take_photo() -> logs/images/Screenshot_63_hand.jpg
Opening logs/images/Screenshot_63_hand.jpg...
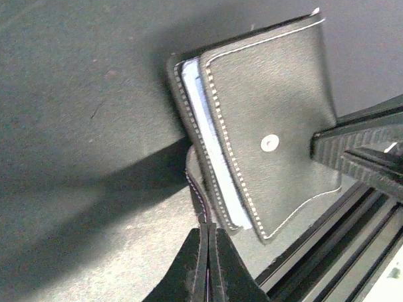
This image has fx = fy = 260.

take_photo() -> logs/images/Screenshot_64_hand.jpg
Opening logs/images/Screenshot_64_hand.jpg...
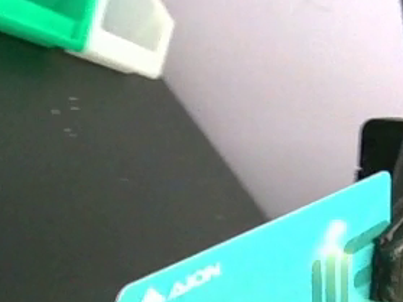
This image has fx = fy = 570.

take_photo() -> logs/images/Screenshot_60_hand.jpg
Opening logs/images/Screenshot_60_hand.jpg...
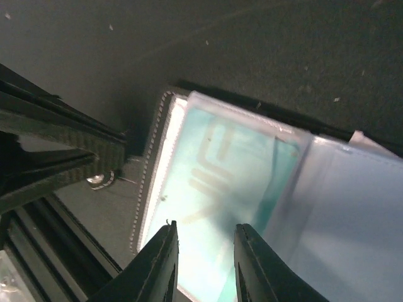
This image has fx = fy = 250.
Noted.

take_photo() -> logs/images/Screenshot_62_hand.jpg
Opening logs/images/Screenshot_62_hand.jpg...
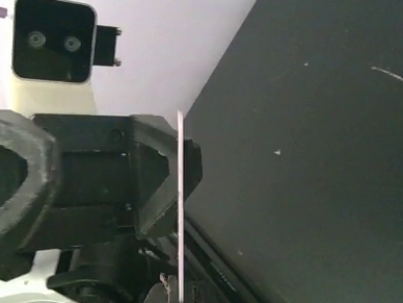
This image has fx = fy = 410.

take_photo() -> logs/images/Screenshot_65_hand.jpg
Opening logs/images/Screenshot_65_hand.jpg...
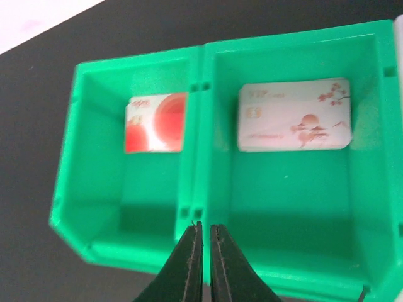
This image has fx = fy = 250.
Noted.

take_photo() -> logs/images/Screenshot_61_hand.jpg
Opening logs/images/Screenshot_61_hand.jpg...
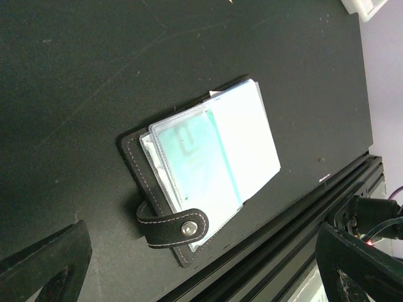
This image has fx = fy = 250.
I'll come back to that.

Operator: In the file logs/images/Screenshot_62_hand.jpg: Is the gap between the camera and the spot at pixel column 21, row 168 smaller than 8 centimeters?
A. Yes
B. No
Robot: B.
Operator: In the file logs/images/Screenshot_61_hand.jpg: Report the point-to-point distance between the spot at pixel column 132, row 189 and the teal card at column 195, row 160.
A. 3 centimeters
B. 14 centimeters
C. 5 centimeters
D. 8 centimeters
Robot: C.
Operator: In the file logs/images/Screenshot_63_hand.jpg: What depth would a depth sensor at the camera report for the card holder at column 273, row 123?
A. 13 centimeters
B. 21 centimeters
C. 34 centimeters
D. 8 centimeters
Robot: A.
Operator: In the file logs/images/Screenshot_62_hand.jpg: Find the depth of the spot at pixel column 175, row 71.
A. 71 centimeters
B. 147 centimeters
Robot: A.
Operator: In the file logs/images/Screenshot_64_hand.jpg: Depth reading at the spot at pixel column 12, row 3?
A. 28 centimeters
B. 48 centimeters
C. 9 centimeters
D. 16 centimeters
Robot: B.
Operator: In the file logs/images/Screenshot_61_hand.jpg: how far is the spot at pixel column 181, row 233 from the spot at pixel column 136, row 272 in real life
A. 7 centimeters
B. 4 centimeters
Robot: B.
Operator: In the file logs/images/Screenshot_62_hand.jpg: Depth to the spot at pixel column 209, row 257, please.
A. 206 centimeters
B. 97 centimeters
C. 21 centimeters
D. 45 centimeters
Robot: D.
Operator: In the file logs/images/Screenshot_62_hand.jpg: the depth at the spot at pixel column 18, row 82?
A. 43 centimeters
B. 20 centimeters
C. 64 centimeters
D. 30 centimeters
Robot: B.
